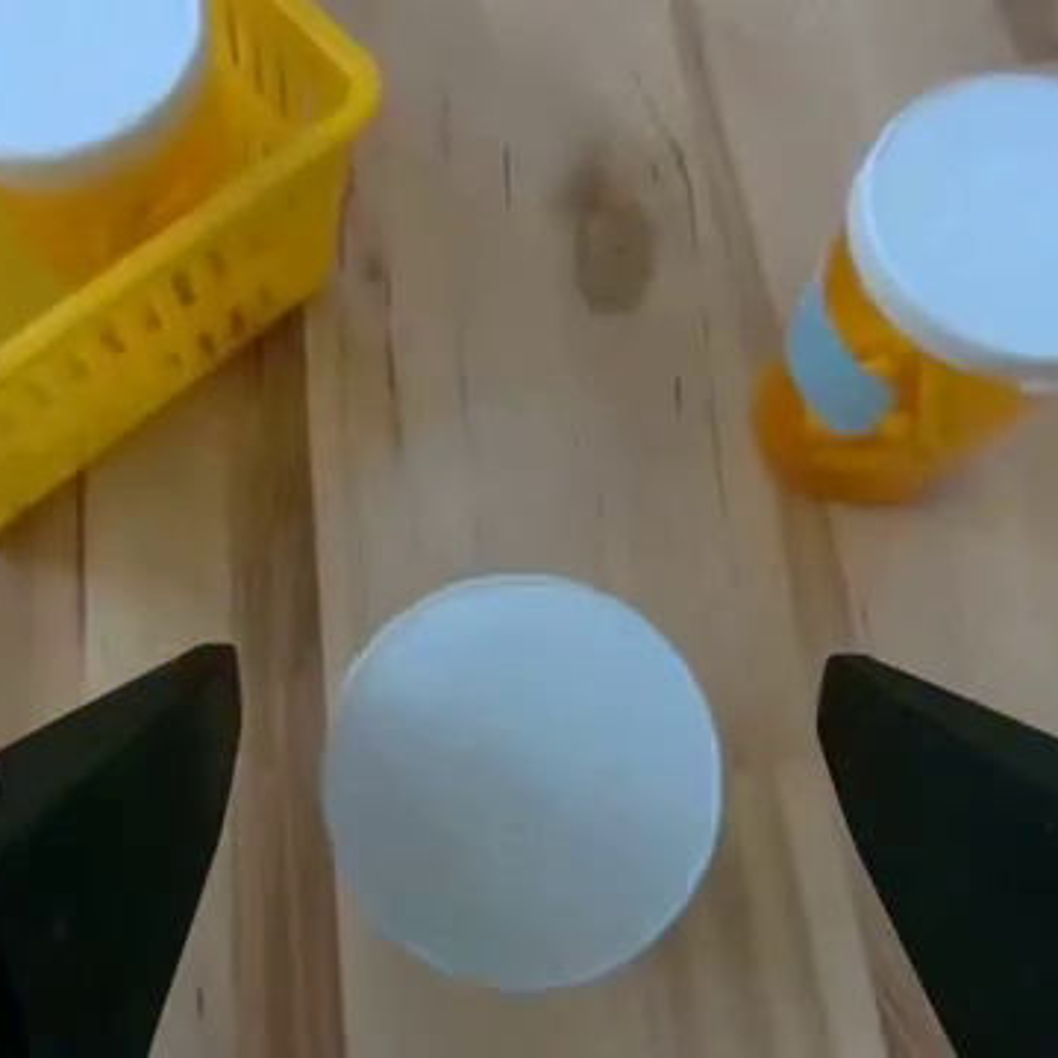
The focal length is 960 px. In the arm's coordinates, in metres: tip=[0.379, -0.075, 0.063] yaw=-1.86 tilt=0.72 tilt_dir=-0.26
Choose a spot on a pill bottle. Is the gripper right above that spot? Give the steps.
Pill bottle: pixel (521, 771)
Spot straight below the gripper: (546, 703)
Gap right in the image: about -0.004 m
Gap up in the image: about -0.008 m
Image right, in the arm's axes = (cos(yaw), sin(yaw)) = (cos(-1.86), sin(-1.86)) = (-0.285, -0.958)
Image up, in the arm's axes = (-sin(yaw), cos(yaw)) = (0.958, -0.285)
Move = gap right * image right + gap up * image up = -0.004 * (-0.285, -0.958) + (-0.008) * (0.958, -0.285) = (-0.007, 0.006) m
Goal = tip + move = (0.379, -0.075) + (-0.007, 0.006) = (0.372, -0.069) m
Length of the move = sqrt((-0.007)^2 + 0.006^2) = 0.009 m
Lined up (within 0.02 m)? 0.009 < 0.02, so yes
